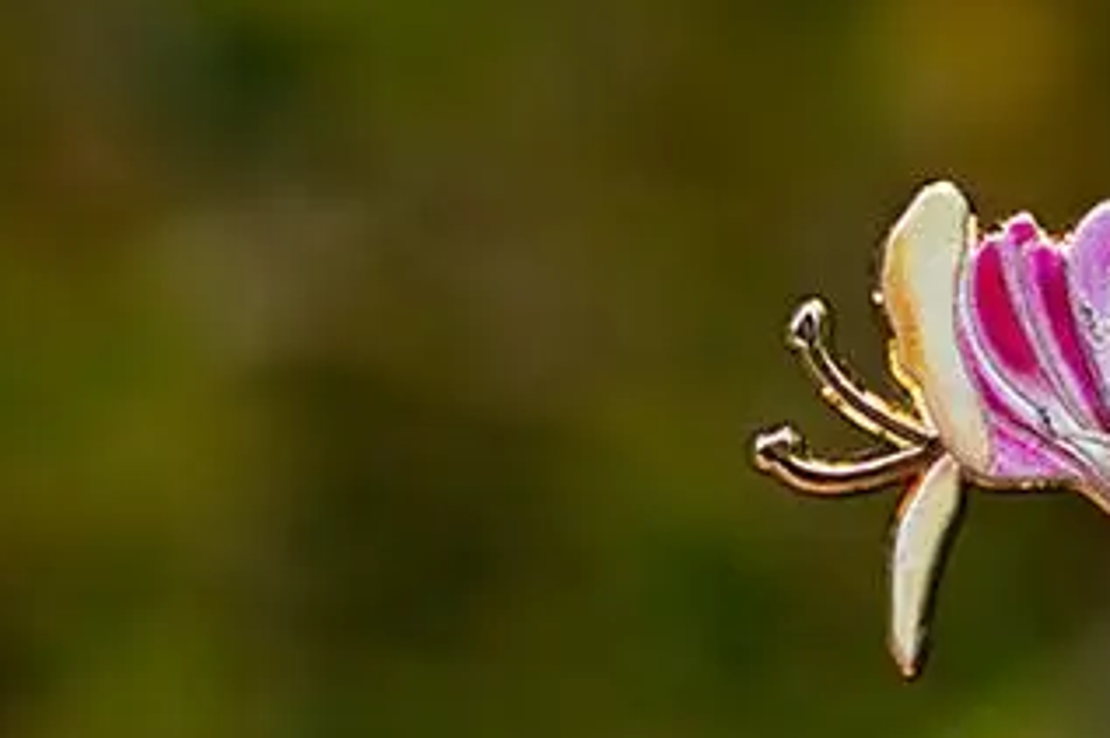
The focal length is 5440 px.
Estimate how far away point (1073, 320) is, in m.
0.254
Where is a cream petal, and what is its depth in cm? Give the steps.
Pixel: (936, 320)
Edge pixels: (919, 190), (968, 470)
Size in pixels = √((968 − 919)² + (470 − 190)²) = 284 px
True size ≈ 1.3 cm
Depth = focal length × true size ÷ size in pixels = 5440 × 1.3 ÷ 284 = 24.9 cm
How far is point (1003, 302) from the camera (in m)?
0.254
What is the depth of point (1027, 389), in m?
0.255
